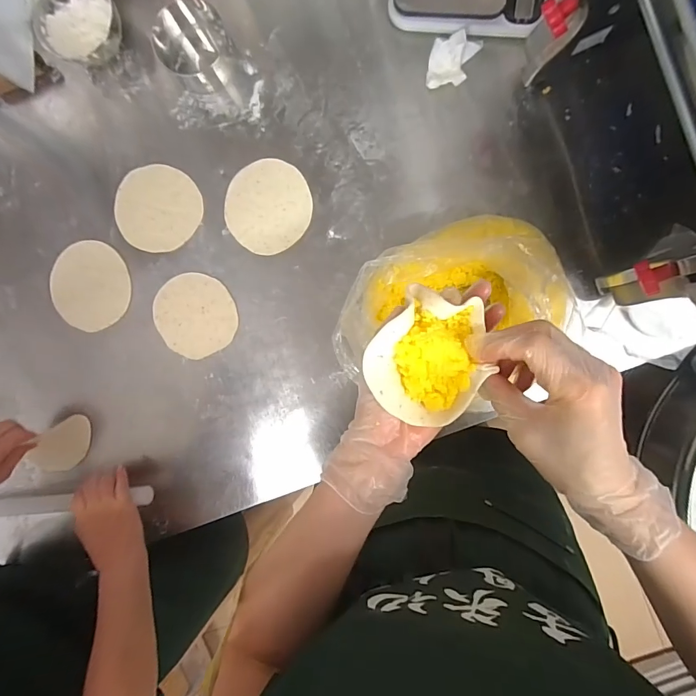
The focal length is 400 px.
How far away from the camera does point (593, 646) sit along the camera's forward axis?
0.26 meters

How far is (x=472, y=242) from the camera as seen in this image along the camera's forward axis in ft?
1.52

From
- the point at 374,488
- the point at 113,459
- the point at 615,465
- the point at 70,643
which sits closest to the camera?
the point at 615,465

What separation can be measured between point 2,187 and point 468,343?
71.3cm

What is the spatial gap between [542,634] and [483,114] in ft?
1.86

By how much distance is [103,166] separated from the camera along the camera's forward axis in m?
0.58

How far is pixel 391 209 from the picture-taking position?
1.797 feet

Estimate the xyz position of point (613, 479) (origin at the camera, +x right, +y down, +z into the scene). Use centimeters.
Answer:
(16.9, 8.3, 25.5)

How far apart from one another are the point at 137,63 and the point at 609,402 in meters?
0.73

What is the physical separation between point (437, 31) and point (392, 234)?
25.5cm

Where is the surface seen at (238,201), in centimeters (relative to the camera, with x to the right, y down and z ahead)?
(-15.5, -20.9, 57.1)

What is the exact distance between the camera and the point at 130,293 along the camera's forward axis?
23.45 inches

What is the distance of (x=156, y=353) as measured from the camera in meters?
0.60

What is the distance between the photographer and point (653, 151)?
51.5 cm

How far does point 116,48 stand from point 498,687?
796mm

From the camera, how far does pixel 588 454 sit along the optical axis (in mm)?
248

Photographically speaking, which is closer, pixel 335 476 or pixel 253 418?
pixel 335 476

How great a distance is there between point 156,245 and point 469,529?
553 mm

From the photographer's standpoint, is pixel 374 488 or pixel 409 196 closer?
pixel 374 488

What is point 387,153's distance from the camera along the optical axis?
0.55 meters

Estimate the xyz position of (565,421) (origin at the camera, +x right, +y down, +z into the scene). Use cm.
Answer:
(13.4, 4.5, 24.7)

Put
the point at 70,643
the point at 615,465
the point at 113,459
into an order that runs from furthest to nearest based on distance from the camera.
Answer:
the point at 113,459, the point at 70,643, the point at 615,465

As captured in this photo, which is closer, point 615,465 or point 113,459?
point 615,465
